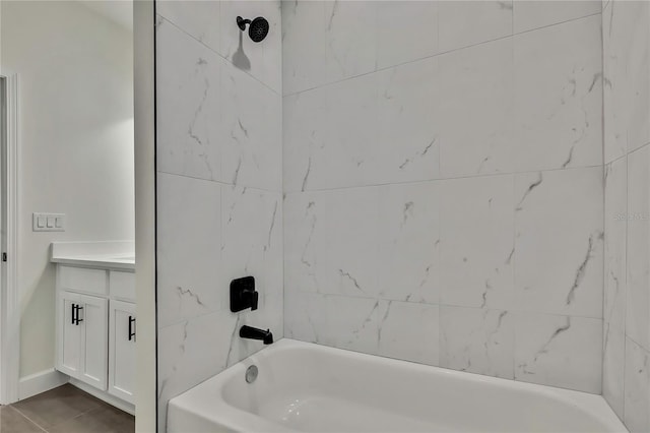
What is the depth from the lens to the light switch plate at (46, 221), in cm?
220.9
